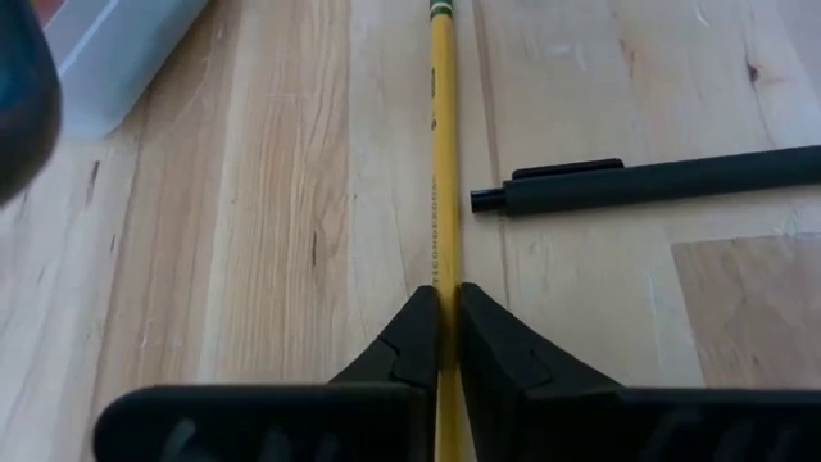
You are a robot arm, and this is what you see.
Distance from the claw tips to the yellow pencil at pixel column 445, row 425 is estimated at 1.2 in.
